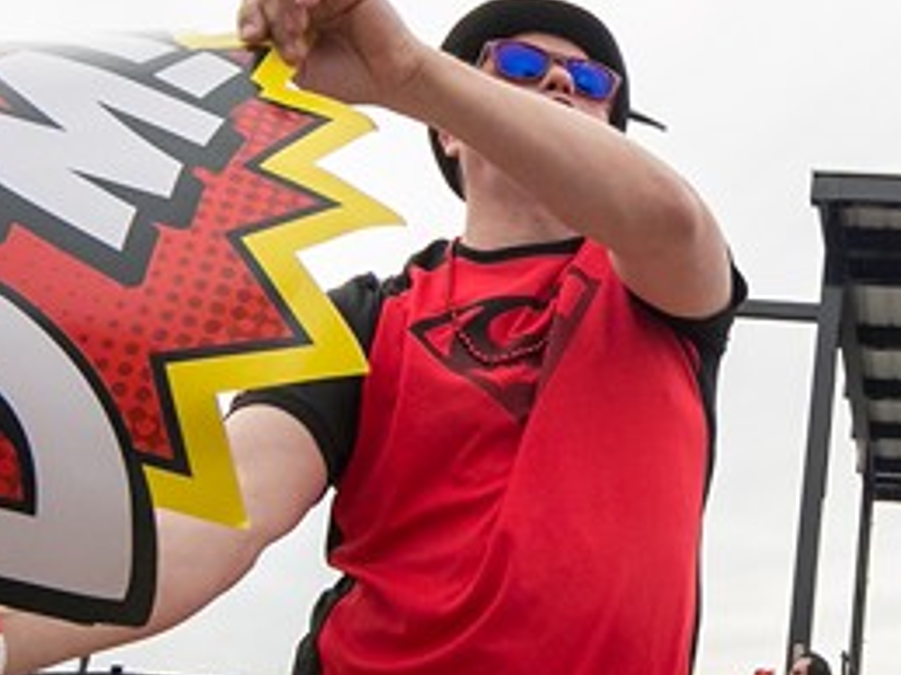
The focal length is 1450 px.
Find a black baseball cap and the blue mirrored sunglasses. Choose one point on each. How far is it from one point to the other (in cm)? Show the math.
Black baseball cap: at (537, 22), depth ≈ 173.9 cm
Blue mirrored sunglasses: at (544, 60), depth ≈ 169.3 cm
Gap across the image ≈ 5.7 cm
Depth gap = 173.9 − 169.3 = 4.6 cm
Total distance = √(gap across the image² + depth gap²) = √(5.7² + 4.6²) = 7.3 cm
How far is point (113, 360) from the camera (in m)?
1.22
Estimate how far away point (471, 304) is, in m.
1.64
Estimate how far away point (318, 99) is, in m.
1.36
